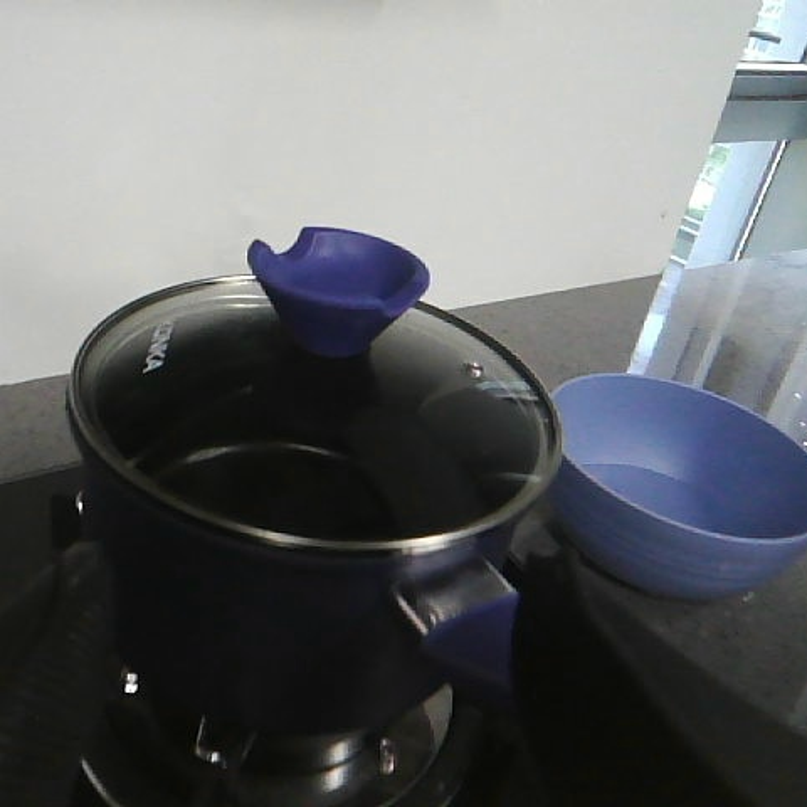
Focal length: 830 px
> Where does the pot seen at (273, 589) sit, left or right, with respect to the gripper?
Left
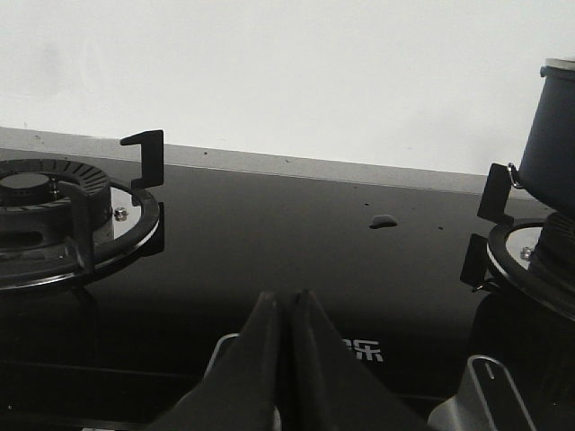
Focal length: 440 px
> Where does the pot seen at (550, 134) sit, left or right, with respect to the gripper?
Right
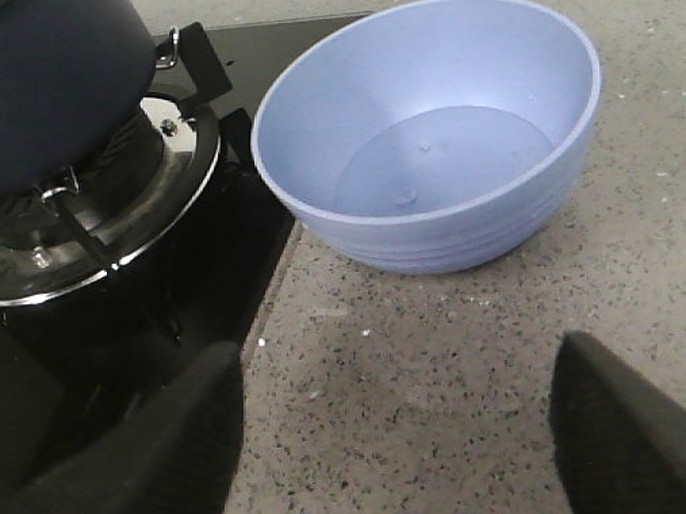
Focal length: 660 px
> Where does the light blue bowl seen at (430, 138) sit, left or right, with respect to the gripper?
Right
